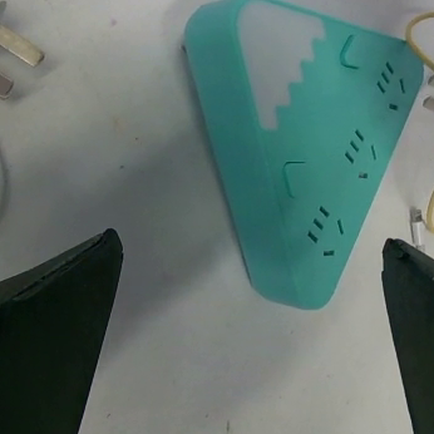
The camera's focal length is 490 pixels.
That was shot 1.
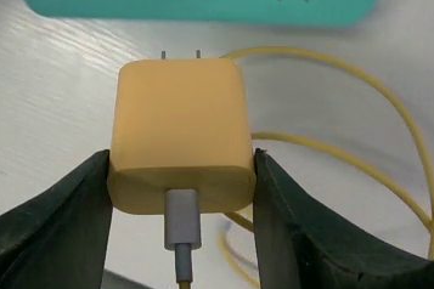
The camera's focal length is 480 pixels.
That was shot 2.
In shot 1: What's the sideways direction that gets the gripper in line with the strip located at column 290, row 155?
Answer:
right
